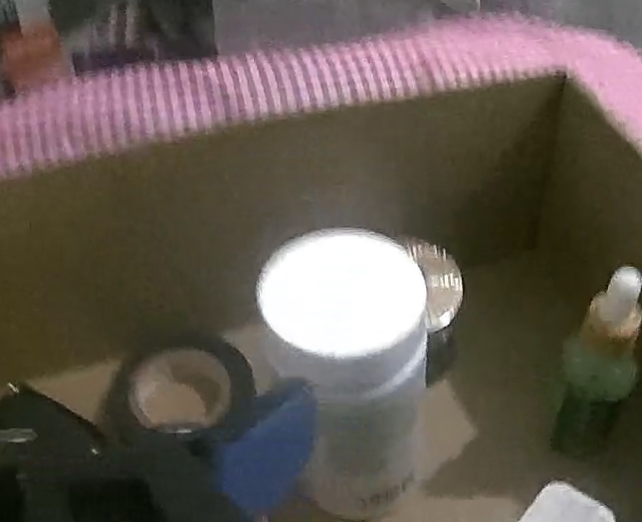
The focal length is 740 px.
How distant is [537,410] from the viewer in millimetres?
306

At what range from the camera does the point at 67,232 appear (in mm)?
289

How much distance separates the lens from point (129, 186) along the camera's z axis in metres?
0.286

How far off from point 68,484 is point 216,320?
0.817ft

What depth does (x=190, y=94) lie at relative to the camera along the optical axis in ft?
1.502

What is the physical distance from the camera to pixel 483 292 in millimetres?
356

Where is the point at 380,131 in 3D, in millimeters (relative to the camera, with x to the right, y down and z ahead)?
(24, -52, 300)

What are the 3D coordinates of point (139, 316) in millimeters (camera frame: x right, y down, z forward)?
(-82, 25, 327)

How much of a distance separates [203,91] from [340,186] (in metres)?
0.185

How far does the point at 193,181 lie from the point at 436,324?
111 millimetres

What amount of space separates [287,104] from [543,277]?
0.630ft

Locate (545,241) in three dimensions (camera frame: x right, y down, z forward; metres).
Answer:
(0.110, -0.009, 0.354)

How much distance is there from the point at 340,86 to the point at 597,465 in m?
0.283

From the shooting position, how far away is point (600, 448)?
28.4 cm

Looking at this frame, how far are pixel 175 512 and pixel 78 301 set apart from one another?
24.4cm

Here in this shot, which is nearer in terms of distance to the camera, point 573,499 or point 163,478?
point 163,478

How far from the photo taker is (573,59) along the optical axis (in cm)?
50.1

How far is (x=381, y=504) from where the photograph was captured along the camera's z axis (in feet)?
0.885

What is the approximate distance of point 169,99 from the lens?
1.494 ft
